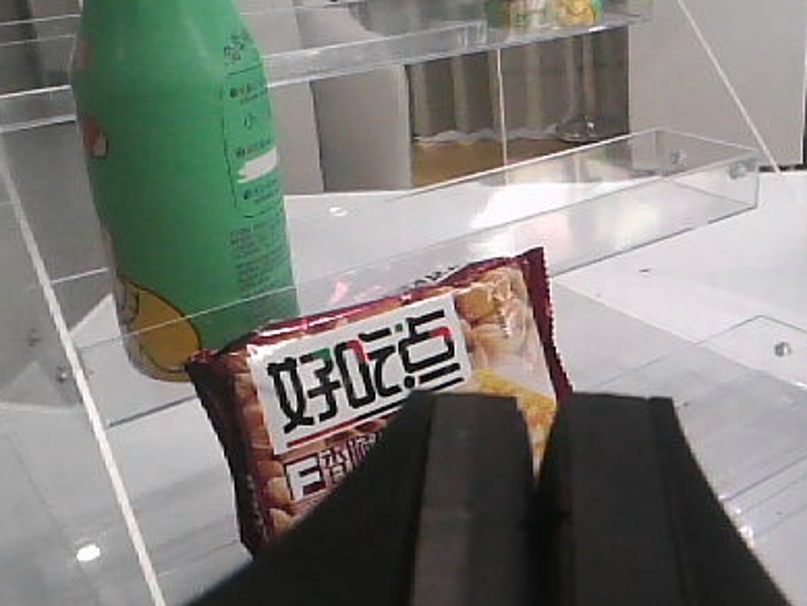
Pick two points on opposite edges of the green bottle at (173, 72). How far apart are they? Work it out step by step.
Actual size: about 6.2 cm
Edges: (73, 91), (259, 56)
Apparent size = sqrt((259 - 73)^2 + (91 - 56)^2) = 189 px
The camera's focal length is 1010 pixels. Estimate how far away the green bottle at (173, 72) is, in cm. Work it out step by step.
Distance = focal length * actual size / apparent size = 1010 * 6.2 / 189 = 33.1 cm
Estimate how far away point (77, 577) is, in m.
0.432
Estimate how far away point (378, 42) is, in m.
0.456
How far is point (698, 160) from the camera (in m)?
0.547
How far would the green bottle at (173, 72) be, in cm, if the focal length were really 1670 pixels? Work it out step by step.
Distance = focal length * actual size / apparent size = 1670 * 6.2 / 189 = 54.8 cm
